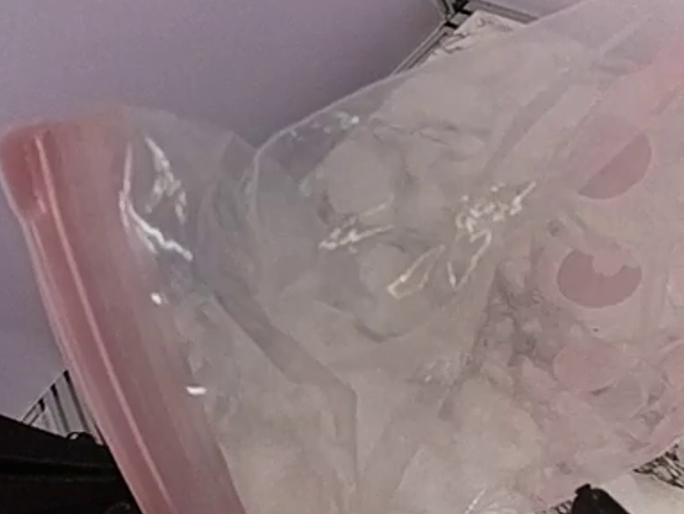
Along the camera's viewing axis, the surface at (66, 47) is 0.58 meters out.
When the surface at (38, 65) and the surface at (50, 429) are compared by camera distance, the farther is the surface at (50, 429).
The surface at (299, 11) sits 0.71 meters from the camera.
From where the picture was taken, the surface at (293, 82) is about 0.75 meters away.
From the viewpoint of this photo, the surface at (13, 341) is 0.69 meters away.
The distance between the lens and the surface at (288, 63) is 0.74 meters.
